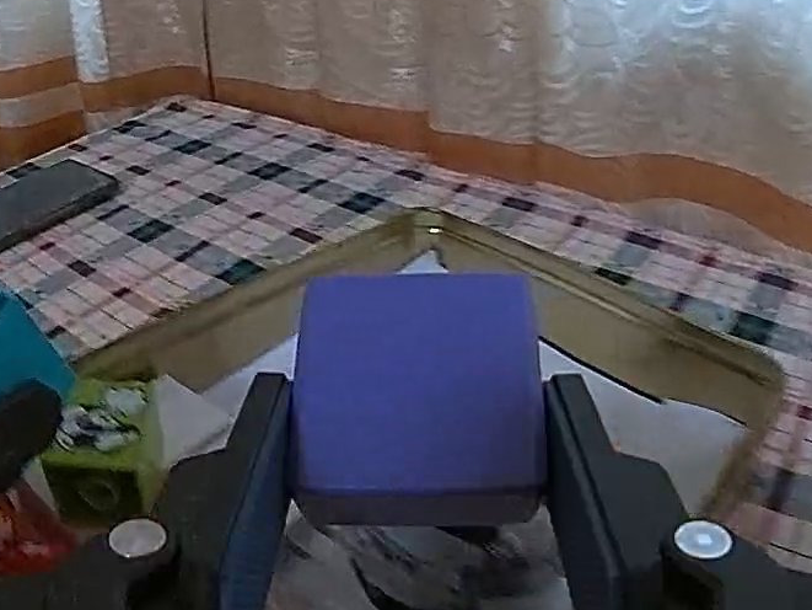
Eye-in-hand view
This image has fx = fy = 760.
how wide would u say the purple block @ (414, 370) is
Answer in centimetres. Just the number. Answer: 3.8
